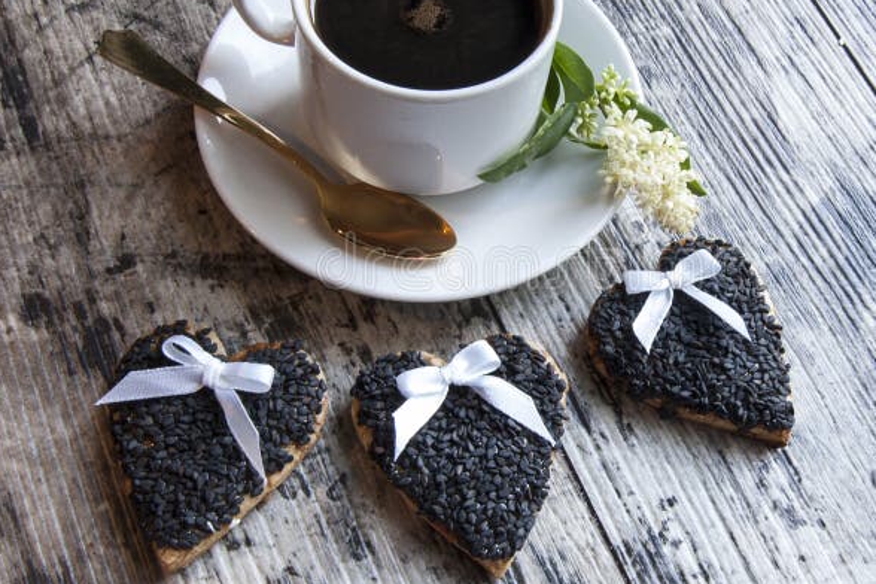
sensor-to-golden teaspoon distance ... 21 in
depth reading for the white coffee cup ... 20 in
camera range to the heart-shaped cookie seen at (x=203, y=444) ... 20 in
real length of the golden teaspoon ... 5 in
